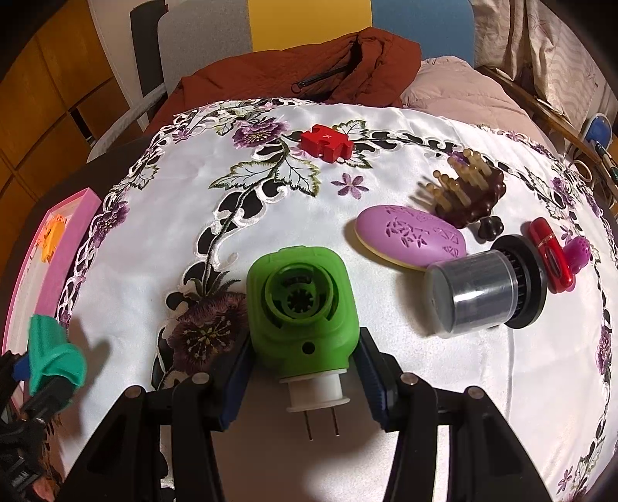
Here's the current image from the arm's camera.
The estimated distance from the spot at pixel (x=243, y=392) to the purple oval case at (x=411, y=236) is 12 cm.
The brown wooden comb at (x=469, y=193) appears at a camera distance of 12 cm.
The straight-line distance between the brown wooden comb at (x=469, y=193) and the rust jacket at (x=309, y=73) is 48 cm.
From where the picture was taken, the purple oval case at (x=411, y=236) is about 13 cm away.
